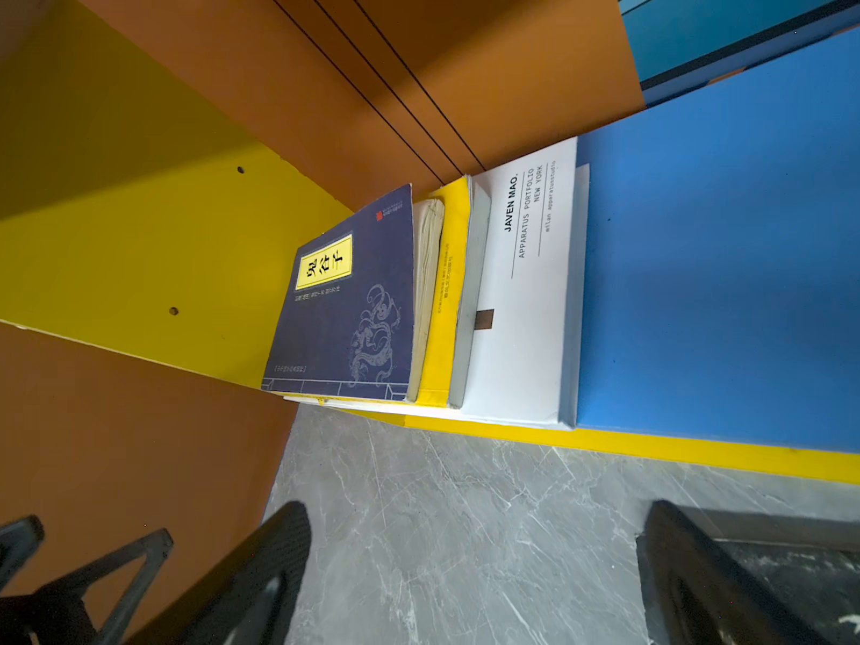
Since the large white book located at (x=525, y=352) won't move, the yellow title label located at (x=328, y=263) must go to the right in the image to meet it.
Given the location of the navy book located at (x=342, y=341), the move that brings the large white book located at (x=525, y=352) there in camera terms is 126 millimetres left, 1 millimetre up and 67 millimetres forward.
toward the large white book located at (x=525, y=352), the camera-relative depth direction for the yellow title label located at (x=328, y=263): closer
